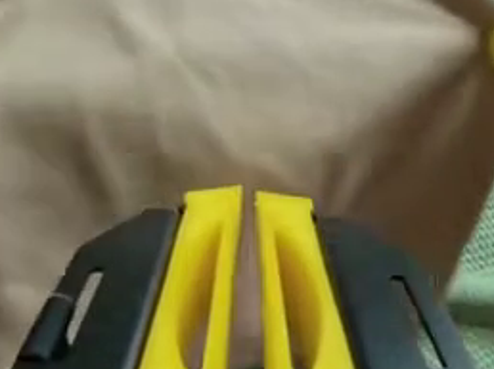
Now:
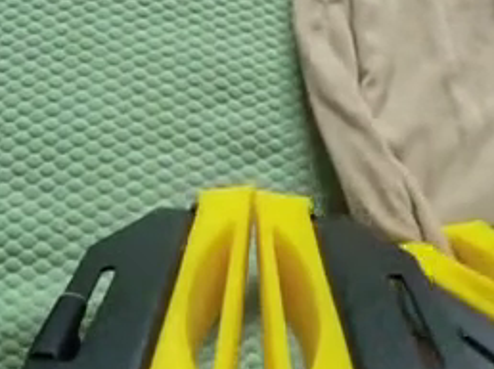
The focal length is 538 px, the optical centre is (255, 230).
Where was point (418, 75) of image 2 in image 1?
out of view
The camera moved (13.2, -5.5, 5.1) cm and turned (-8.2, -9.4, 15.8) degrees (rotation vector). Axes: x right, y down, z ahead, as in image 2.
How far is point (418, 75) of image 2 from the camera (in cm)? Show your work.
Same point in image 1: out of view, so can't triangulate
Depth ≈ 26.1 cm
